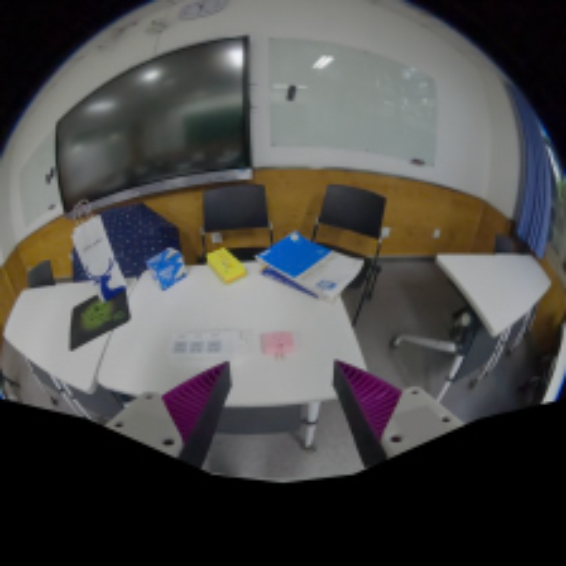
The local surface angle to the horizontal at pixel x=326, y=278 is 7 deg.
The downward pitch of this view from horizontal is 40 deg.
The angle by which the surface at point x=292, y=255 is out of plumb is 87 deg.
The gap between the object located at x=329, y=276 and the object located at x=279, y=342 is 5.9 inches.
